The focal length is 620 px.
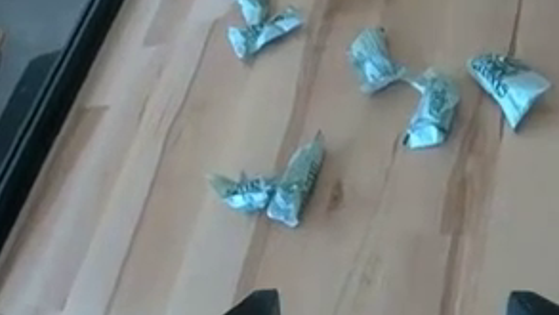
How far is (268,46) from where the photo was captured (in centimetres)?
42.3

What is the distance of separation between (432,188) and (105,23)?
0.368 meters

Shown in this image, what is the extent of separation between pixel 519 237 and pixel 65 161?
0.348 m

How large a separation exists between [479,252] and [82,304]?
247 mm

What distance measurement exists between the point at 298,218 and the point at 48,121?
0.276 m

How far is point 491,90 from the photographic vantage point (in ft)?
0.959

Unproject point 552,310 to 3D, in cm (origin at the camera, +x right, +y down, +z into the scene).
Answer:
(4.3, 2.4, 9.1)

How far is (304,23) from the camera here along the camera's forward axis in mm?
414

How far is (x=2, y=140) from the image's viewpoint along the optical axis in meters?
2.462

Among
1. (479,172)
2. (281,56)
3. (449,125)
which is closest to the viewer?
(479,172)

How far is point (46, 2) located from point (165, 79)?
2689 mm

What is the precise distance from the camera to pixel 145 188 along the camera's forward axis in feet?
1.355

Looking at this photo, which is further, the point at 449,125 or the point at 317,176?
the point at 317,176

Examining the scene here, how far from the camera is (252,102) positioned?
0.400m

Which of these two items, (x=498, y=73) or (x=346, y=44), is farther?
(x=346, y=44)

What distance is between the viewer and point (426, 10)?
1.181 ft

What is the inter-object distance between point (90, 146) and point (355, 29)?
0.218 metres

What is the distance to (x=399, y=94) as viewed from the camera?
336 mm

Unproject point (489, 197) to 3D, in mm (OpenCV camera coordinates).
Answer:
(96, 18, 274)

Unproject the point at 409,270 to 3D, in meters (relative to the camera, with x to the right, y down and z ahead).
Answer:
(0.060, 0.051, 0.276)

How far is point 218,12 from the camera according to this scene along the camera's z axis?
0.478 meters

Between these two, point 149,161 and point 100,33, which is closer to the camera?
point 149,161

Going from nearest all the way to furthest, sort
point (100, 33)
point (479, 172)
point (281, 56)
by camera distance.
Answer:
point (479, 172) → point (281, 56) → point (100, 33)
